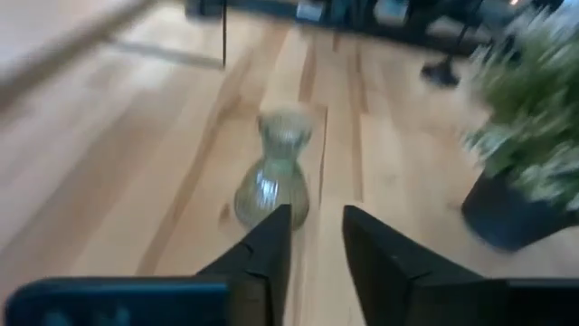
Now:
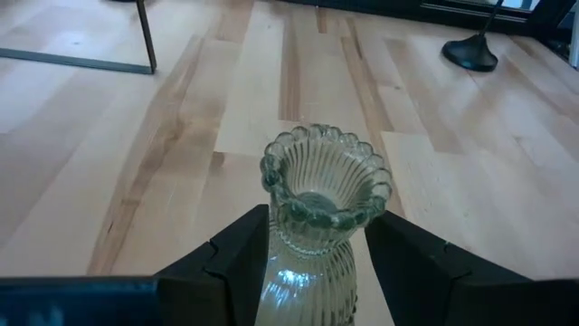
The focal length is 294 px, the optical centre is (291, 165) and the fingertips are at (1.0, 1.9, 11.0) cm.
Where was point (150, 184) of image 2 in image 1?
[221, 129]
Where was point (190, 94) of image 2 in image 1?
[245, 82]
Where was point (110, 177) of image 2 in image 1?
[200, 125]
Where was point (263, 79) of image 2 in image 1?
[290, 77]
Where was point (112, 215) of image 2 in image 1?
[199, 152]
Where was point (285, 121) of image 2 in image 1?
[301, 102]
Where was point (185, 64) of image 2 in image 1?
[242, 65]
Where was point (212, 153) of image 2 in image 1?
[256, 116]
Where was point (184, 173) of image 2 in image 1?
[239, 124]
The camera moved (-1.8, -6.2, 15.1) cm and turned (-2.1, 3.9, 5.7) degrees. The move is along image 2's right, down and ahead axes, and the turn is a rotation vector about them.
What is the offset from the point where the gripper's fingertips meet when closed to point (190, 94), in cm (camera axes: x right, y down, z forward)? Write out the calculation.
Match in image 1: (245, 82)
Lens distortion: small
Corrected for the turn = (245, 82) rotated by (2.1, -3.9, -5.7) degrees = (215, 75)
Shift in x = 215 - 190 = 25 px
Pixels from centre = 215 - 291 = -76 px
Depth = (focal length * move right - pixels from centre * move ahead) / shift = (294 * (-1.8) - (-76) * 15.1) / 25 = (-529.2 - (-1147.6)) / 25 = 618.4 / 25 = 24.7 cm
Right of the camera = (x - centre x) * depth / focal length = (190 - 291) * 24.7 / 294 = -8.5 cm
Down from the camera = (y - centre y) * depth / focal length = (94 - 165) * 24.7 / 294 = -6.0 cm
From the fingertips = (right, down, depth) - fingertips = (-8.5, -6.0, 24.7) - (1.0, 1.9, 11.0) = (-9.5, -7.9, 13.7) cm
If I closed now, would that point be between the fingertips? no
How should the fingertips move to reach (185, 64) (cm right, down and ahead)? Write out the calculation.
Match in image 1: (242, 65)
Lens distortion: small
Corrected for the turn = (242, 65) rotated by (2.1, -3.9, -5.7) degrees = (210, 58)
Shift in x = 210 - 185 = 25 px
Pixels from centre = 210 - 291 = -81 px
Depth = (focal length * move right - pixels from centre * move ahead) / shift = (294 * (-1.8) - (-81) * 15.1) / 25 = (-529.2 - (-1223.1)) / 25 = 693.9 / 25 = 27.8 cm
Right of the camera = (x - centre x) * depth / focal length = (185 - 291) * 27.8 / 294 = -10.0 cm
Down from the camera = (y - centre y) * depth / focal length = (64 - 165) * 27.8 / 294 = -9.6 cm
From the fingertips = (right, down, depth) - fingertips = (-10.0, -9.6, 27.8) - (1.0, 1.9, 11.0) = (-11.0, -11.5, 16.8) cm
If I closed now, would that point be between the fingertips? no
